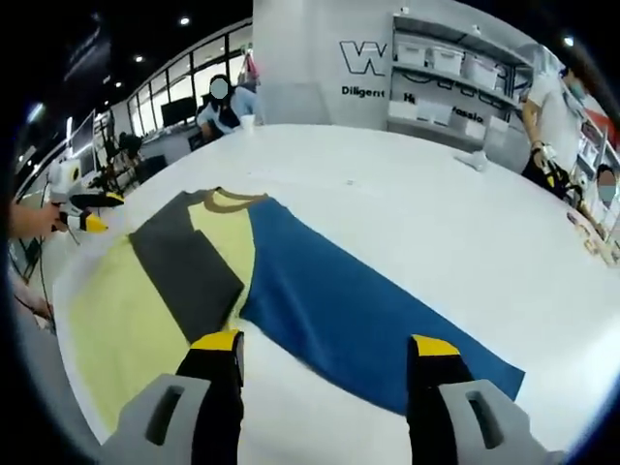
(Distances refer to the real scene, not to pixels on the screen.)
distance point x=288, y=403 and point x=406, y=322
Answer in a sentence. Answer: They're about 0.129m apart.
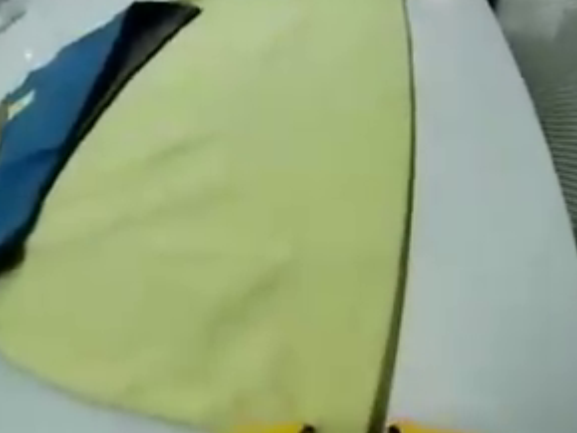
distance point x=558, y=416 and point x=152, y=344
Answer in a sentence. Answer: They're about 0.152m apart.
